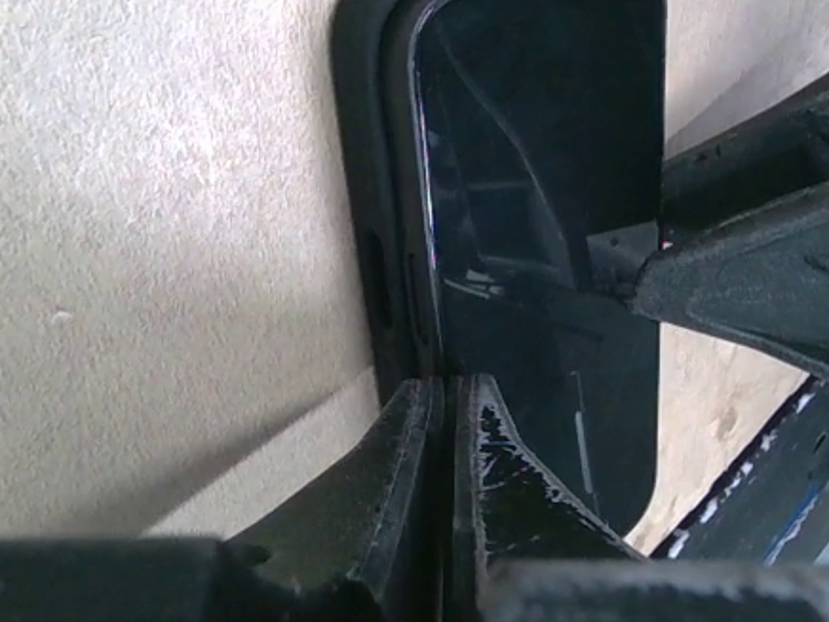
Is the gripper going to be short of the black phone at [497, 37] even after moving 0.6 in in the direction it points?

yes

